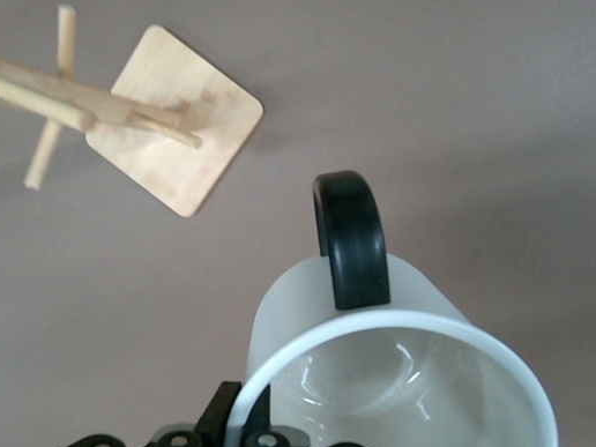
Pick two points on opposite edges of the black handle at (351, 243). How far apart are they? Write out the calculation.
Physical size: about 4.2 cm
Opposite edges: (341, 171), (361, 308)
Size in the image = sqrt((361 - 341)^2 + (308 - 171)^2) = 138 px
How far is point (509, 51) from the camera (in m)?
0.46
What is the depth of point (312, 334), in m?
0.12
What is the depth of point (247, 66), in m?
0.50
